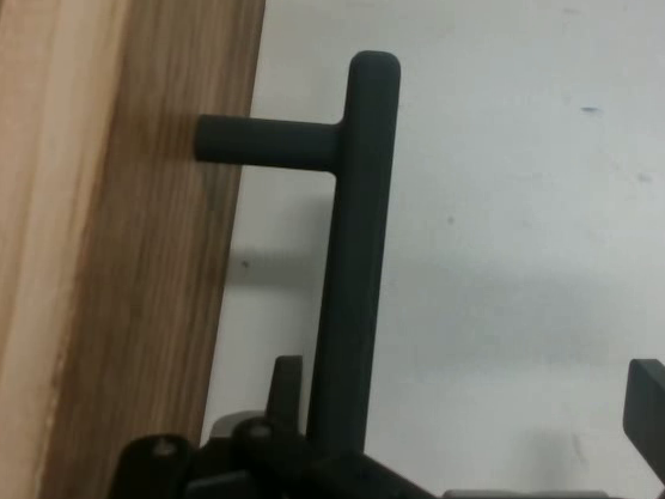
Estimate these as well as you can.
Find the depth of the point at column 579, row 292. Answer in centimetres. I'd estimate 25.6 centimetres.
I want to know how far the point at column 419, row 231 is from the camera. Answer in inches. It's 10.6 inches away.
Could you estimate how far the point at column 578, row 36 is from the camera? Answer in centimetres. I'd say 28.1 centimetres.
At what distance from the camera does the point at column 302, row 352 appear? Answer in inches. The point at column 302, row 352 sits about 10.3 inches away.
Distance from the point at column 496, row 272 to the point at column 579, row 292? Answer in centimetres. roughly 2.9 centimetres
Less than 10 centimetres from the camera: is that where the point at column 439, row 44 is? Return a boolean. False
